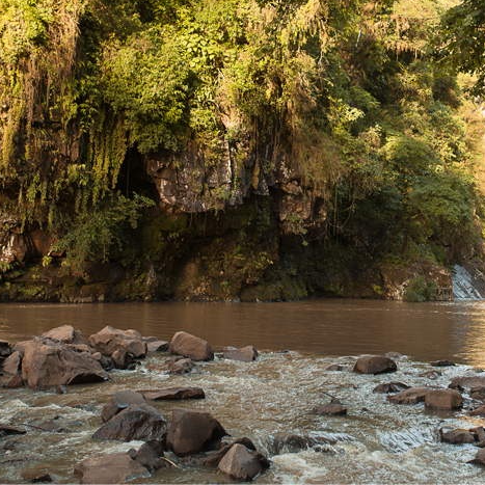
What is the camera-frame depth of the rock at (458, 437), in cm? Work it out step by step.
Edges: (439, 435), (477, 435)
True span parallel to the image plane ≈ 30.4 cm
Apparent span = 477 − 439 = 38 px
Focal length ≈ 620 px
Depth = focal length × true span ÷ apparent span = 620 × 30.4 ÷ 38 = 496.0 cm
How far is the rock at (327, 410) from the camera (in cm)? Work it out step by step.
Edges: (311, 410), (347, 410)
True span parallel to the image plane ≈ 34.5 cm
Apparent span = 347 − 311 = 36 px
Depth = focal length × true span ÷ apparent span = 620 × 34.5 ÷ 36 = 594.2 cm
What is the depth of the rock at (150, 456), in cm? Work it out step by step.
Edges: (130, 457), (161, 445)
True span parallel to the image plane ≈ 23.0 cm
Apparent span = √((161 − 130)² + (457 − 445)²) = 33 px
Depth = focal length × true span ÷ apparent span = 620 × 23.0 ÷ 33 = 432.1 cm
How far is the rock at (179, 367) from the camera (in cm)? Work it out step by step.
Edges: (169, 366), (193, 366)
True span parallel to the image plane ≈ 32.1 cm
Apparent span = 193 − 169 = 24 px
Depth = focal length × true span ÷ apparent span = 620 × 32.1 ÷ 24 = 829.2 cm
